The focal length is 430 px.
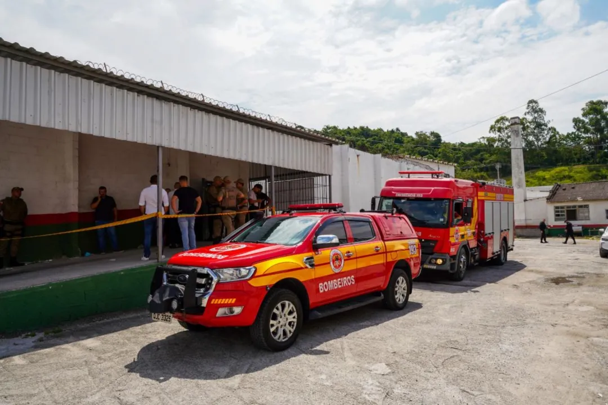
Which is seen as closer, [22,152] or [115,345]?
[115,345]

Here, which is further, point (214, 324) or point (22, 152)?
point (22, 152)

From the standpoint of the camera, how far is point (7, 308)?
5.96m

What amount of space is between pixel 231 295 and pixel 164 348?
1.35 metres

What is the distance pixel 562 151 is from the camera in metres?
78.2

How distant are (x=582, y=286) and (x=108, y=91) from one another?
11.1 meters

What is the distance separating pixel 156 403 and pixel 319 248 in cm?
277

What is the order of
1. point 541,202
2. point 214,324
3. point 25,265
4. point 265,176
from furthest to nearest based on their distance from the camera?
point 541,202, point 265,176, point 25,265, point 214,324

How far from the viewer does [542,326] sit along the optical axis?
656cm

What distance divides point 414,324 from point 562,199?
3860 cm

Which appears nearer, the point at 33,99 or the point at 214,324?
the point at 214,324

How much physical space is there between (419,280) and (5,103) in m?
9.34

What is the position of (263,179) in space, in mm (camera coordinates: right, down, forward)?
(-1490, -832, 15742)

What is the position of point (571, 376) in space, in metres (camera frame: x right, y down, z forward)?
(2.85, 1.85, 4.59)

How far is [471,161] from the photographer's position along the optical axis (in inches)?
2773

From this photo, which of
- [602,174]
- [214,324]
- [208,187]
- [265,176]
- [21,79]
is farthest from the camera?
[602,174]

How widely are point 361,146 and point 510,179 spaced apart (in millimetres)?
67835

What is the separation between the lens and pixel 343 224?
6.68 meters

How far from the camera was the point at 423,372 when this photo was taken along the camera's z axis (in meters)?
4.62

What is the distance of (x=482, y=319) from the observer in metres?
6.95

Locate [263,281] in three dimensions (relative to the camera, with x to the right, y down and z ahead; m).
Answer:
(-0.47, 0.93, 5.05)

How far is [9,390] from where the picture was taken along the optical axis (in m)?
4.24

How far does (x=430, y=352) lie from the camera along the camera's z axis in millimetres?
5262
